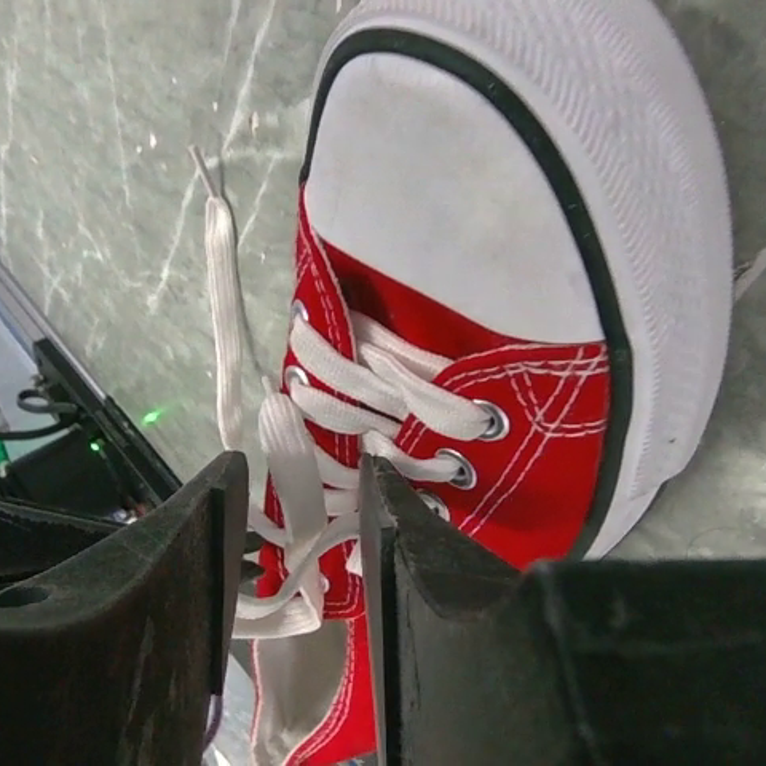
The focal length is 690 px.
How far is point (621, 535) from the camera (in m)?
0.140
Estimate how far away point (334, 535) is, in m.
0.167
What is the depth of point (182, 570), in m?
0.085
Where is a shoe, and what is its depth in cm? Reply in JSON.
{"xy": [513, 307], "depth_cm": 11.1}
